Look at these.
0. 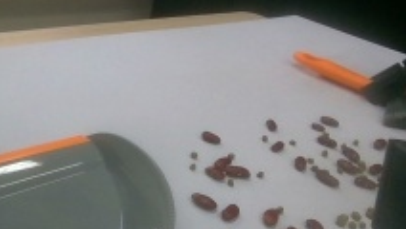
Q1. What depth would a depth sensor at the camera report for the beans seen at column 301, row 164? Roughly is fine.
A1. 31 cm

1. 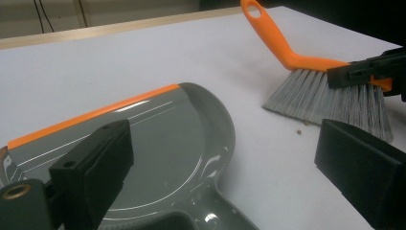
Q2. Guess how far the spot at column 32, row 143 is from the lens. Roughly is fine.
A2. 18 cm

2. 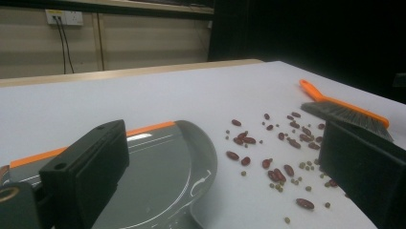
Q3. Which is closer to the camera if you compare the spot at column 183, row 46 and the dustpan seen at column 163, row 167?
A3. the dustpan seen at column 163, row 167

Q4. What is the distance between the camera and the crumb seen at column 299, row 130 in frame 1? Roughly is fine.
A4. 23 cm

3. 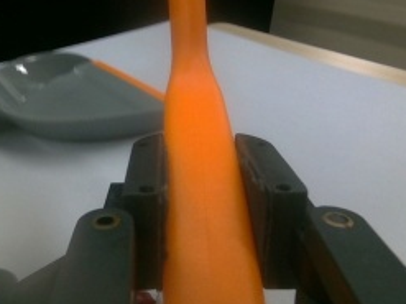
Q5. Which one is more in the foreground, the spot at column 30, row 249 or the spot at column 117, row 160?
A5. the spot at column 30, row 249

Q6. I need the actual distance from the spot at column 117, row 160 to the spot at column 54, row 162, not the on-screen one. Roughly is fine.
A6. 5 cm

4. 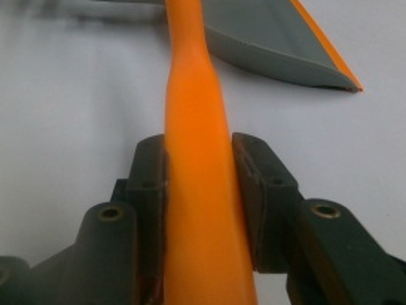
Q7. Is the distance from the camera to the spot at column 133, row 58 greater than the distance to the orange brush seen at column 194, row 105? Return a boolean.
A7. true

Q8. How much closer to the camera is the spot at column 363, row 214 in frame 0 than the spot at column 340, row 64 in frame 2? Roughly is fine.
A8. 56 cm

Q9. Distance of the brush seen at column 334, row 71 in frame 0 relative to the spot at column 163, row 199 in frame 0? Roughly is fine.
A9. 32 cm

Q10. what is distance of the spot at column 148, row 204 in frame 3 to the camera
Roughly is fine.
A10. 7 cm

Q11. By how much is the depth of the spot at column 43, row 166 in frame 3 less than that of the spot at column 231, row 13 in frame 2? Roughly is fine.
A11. 121 cm

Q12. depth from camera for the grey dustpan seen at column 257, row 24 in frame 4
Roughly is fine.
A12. 30 cm

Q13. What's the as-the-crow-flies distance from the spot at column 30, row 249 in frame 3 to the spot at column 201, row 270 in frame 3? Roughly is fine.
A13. 15 cm

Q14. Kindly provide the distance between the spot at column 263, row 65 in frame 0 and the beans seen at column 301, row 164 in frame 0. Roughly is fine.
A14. 21 cm

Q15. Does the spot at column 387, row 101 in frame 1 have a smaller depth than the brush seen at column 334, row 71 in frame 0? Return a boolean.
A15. true

